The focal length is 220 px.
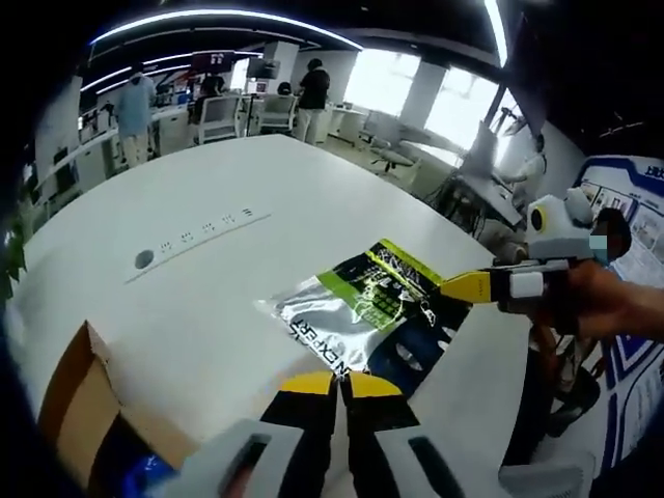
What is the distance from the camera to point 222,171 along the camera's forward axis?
1.568ft

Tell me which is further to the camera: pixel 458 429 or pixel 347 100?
pixel 347 100

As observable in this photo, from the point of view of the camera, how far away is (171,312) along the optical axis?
0.681 feet

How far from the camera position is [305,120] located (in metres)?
2.529

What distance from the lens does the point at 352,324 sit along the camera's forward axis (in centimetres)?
15.4

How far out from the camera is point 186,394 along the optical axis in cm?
15.3

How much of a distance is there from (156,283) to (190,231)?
0.118m

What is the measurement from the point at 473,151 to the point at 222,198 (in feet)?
2.625

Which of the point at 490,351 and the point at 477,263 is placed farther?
the point at 477,263

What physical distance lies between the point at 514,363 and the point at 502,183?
1.396m

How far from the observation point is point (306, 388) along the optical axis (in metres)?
0.081

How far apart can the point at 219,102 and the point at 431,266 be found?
2430 millimetres

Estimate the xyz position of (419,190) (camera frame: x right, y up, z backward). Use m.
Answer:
(0.757, 0.785, -1.939)

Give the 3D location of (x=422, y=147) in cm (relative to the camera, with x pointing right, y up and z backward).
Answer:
(77.9, 118.8, -176.8)

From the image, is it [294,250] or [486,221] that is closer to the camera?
[294,250]

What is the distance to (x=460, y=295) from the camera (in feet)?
0.550

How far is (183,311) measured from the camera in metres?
0.214
